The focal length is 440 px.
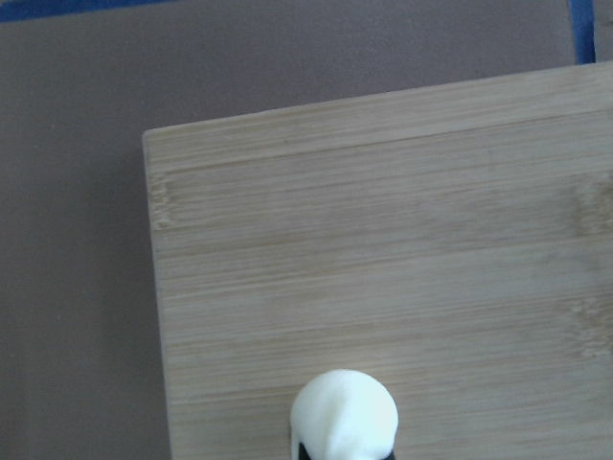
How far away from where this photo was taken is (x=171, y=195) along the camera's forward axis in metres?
0.176

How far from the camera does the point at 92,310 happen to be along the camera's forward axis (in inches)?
7.57

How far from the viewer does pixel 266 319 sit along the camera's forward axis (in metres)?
0.170

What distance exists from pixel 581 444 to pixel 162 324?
0.162 meters

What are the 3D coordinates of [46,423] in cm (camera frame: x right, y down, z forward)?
(-11.3, 8.4, 19.0)

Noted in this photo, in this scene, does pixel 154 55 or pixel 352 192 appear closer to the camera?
pixel 352 192

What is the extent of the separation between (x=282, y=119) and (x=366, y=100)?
3.4 centimetres

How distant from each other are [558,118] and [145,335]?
0.189m

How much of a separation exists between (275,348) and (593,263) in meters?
0.123

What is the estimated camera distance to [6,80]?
0.667 feet

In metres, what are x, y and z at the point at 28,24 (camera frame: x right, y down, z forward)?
(-0.130, -0.095, 0.205)

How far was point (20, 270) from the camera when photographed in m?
0.196

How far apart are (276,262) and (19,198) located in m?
0.123

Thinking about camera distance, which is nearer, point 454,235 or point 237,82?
point 454,235

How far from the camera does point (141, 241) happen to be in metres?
0.193

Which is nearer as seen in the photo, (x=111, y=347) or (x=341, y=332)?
(x=341, y=332)

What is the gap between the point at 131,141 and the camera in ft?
0.647

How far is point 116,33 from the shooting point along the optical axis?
202 mm

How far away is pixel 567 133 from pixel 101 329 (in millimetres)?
206

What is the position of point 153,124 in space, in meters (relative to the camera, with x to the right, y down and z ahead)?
(-0.069, -0.046, 0.197)

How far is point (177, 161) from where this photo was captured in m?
0.178
